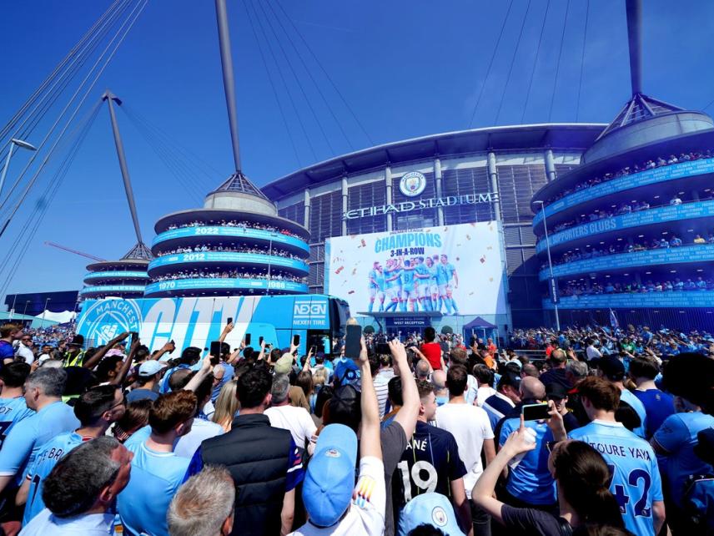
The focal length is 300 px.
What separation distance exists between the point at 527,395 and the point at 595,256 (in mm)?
30914

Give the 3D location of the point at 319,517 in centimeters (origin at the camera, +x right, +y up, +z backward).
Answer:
(-17, -114, -138)

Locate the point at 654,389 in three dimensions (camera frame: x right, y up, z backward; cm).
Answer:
(419, -171, -419)

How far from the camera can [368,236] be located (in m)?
36.9

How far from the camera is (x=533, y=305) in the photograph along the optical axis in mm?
34253

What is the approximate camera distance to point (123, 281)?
55.2 metres

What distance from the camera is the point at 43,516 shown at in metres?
1.67

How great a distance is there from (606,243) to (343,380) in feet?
109

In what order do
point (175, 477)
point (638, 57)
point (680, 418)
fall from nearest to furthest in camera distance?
point (175, 477), point (680, 418), point (638, 57)

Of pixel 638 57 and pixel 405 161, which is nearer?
pixel 638 57

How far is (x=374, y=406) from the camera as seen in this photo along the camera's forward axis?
201 centimetres

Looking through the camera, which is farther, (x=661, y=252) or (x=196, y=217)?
(x=196, y=217)

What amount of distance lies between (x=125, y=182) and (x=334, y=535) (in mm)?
70314

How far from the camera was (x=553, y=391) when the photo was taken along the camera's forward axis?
3.72m

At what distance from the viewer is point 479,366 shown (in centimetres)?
507

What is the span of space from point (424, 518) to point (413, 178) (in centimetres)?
4478

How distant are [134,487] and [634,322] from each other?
1303 inches

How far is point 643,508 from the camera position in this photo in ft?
7.63

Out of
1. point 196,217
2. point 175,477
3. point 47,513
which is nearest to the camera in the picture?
point 47,513

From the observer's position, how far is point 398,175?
4520 centimetres

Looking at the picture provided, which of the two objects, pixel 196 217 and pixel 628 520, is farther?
pixel 196 217

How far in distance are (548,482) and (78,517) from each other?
367cm

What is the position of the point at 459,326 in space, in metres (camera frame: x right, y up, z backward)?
(10.47, -6.01, -30.58)
